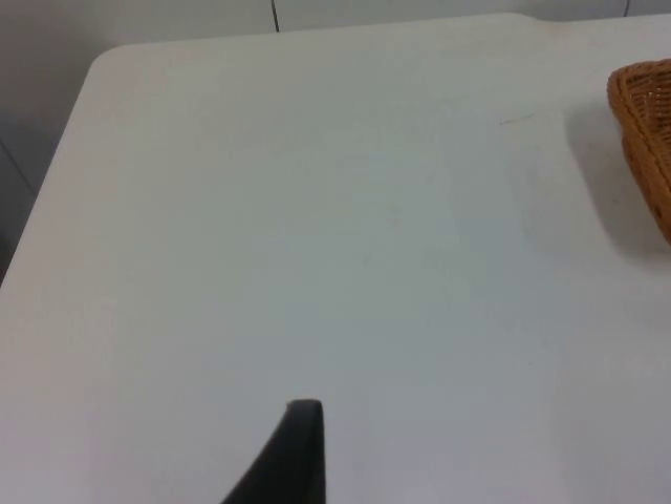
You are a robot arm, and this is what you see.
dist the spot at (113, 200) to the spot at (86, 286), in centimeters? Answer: Approximately 10.2 centimeters.
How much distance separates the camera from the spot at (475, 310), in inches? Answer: It's roughly 18.7 inches from the lens.
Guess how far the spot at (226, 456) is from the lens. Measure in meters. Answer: That's 0.412 meters.
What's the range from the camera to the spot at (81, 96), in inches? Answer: Looks like 27.8 inches.
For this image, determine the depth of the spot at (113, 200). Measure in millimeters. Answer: Depth: 586 millimeters.
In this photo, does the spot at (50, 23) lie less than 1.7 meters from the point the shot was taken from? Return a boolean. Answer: True
